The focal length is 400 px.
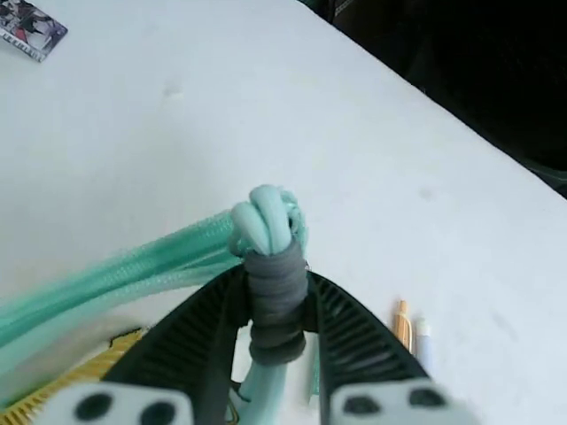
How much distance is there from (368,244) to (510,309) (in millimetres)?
142

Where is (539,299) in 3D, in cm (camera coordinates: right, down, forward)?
(23.0, 8.1, 37.5)

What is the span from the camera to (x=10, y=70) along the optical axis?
1.238 feet

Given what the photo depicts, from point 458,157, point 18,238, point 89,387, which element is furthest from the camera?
point 458,157

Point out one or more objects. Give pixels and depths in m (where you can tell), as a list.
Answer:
- table [132, 106]: 0.385 m
- grey band [275, 305]
- pouch [106, 275]
- orange pen [401, 324]: 0.340 m
- teal knot [266, 217]: 0.116 m
- small printed card [31, 36]: 0.378 m

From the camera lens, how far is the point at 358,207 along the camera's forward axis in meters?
0.38

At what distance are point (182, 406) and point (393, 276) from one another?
310 millimetres

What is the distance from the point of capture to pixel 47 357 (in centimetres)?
27.5

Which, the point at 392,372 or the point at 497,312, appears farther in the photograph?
the point at 497,312

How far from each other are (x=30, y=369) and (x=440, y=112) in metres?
0.44

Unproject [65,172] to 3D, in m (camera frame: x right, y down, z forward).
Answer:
(-0.199, -0.035, 0.350)

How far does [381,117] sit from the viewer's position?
427 mm

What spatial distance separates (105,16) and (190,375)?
1.465 feet

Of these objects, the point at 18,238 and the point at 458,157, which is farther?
the point at 458,157

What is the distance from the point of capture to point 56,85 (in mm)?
380

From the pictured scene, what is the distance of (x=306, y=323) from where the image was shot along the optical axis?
123 mm

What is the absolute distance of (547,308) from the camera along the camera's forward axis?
373mm

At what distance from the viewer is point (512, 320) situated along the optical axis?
0.36 meters
